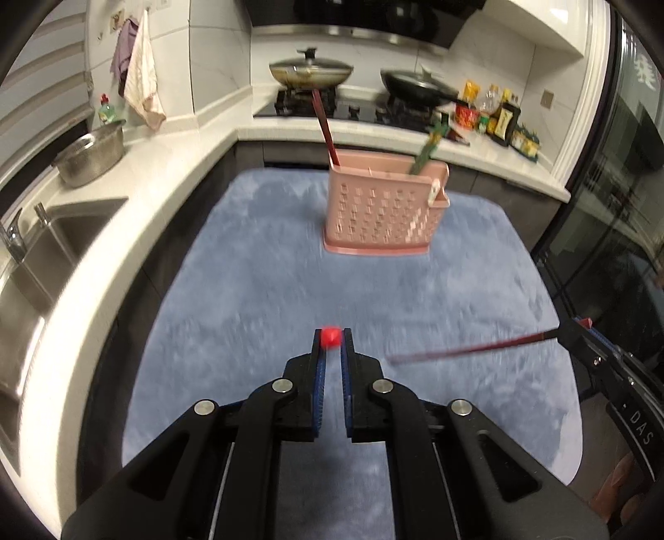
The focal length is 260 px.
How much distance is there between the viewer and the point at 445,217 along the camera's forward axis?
503 millimetres

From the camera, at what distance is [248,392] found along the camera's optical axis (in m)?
0.257

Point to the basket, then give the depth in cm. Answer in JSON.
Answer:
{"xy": [380, 216], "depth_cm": 35.8}

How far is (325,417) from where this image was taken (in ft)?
0.815

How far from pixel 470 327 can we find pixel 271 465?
1.190ft

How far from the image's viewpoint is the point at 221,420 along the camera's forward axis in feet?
0.221

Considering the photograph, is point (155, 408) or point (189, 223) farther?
point (189, 223)

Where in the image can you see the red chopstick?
(468, 350)

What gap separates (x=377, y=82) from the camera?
0.973 m

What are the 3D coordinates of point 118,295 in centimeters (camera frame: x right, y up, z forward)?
(-30.8, -3.8, 26.9)

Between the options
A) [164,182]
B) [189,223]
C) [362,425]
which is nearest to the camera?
[362,425]

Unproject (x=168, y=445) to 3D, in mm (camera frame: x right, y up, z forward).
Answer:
(-47, -50, 49)

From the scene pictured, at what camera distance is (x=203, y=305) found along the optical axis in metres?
0.324

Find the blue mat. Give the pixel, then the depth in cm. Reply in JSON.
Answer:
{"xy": [257, 299], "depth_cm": 33.9}

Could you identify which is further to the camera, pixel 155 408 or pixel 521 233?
pixel 521 233

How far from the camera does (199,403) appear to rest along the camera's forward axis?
0.219ft

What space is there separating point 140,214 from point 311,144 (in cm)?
52.2

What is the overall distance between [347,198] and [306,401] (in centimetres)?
29.6

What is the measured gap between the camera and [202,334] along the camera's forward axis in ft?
0.972

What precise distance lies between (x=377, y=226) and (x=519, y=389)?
1.089 feet
